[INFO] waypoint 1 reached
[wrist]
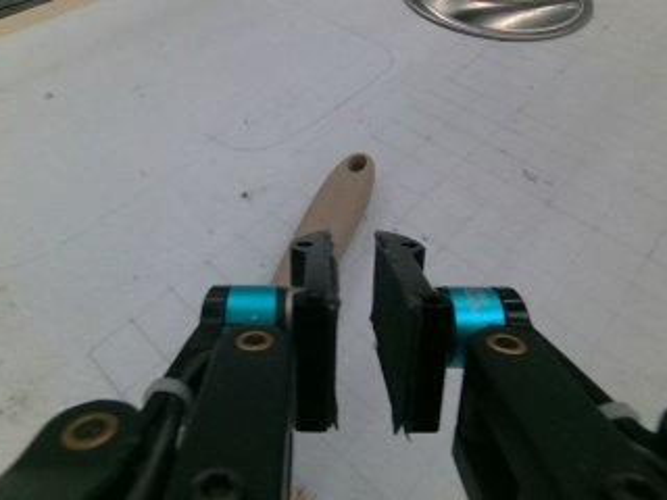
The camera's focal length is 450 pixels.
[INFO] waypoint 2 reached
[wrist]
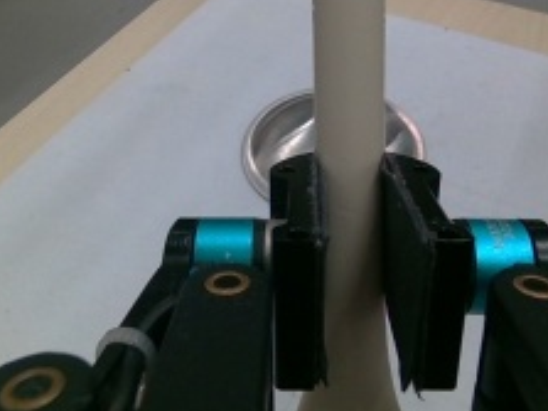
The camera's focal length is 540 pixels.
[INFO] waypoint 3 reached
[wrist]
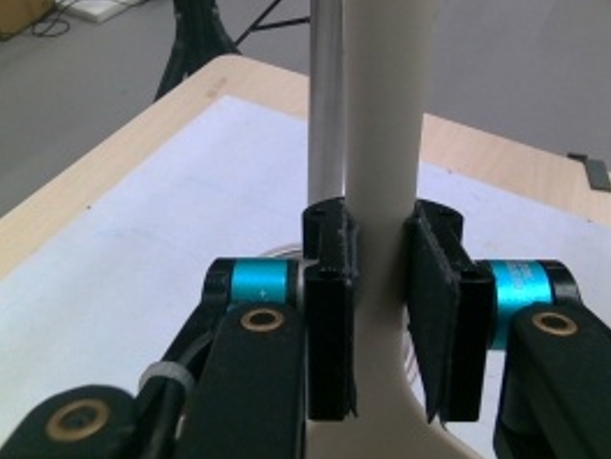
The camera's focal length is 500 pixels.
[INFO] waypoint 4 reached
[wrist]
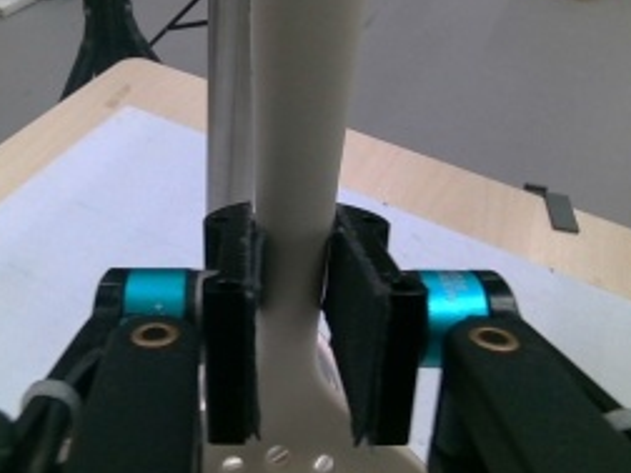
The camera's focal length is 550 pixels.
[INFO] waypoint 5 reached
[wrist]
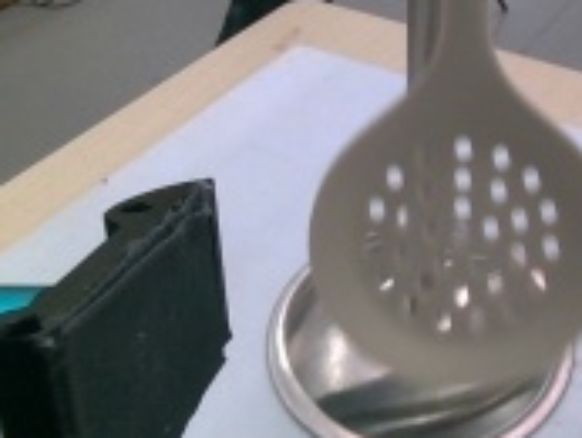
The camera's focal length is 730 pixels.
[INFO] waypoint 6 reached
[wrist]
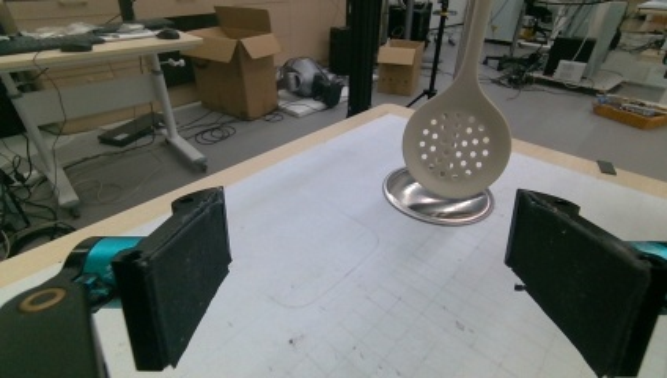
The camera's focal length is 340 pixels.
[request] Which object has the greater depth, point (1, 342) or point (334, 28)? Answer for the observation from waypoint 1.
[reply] Point (334, 28).
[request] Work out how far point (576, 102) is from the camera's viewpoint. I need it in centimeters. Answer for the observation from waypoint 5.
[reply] 52.0 cm.
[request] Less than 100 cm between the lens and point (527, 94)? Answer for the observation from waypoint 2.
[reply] Yes.
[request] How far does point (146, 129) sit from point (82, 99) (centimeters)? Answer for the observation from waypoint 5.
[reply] 127.1 cm.
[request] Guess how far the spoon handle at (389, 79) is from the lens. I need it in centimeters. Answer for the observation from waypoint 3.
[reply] 8.3 cm.
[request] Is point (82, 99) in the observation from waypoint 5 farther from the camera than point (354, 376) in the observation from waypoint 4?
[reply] Yes.
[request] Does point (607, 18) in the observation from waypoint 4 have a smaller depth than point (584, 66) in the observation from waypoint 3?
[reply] No.
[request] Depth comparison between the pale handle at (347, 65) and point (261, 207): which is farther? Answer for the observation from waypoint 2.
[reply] Point (261, 207).
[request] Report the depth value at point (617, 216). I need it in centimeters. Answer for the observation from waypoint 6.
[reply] 43.3 cm.
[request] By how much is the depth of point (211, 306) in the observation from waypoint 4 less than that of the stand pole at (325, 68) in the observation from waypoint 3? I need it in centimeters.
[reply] 12.2 cm.
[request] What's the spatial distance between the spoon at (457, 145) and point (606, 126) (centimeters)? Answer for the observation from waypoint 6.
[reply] 268.3 cm.
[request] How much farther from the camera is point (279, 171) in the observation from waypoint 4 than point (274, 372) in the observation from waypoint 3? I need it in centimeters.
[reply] 2.8 cm.
